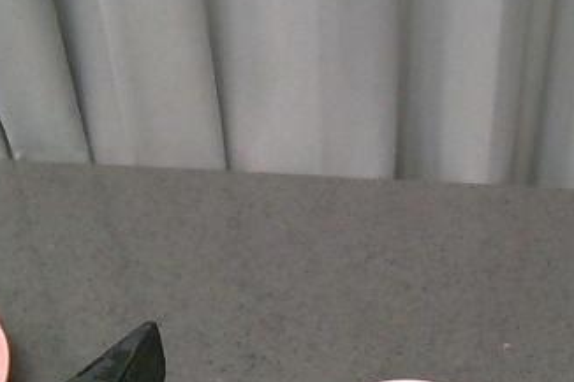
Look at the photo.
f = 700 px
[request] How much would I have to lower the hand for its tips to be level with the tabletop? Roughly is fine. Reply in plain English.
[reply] I'd estimate 30 cm.
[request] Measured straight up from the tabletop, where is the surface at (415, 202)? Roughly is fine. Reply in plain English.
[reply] Its height is 0 cm.
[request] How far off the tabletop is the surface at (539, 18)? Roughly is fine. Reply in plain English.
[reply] Its height is 16 cm.
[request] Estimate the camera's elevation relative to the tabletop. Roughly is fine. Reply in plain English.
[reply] The camera is at 37 cm.
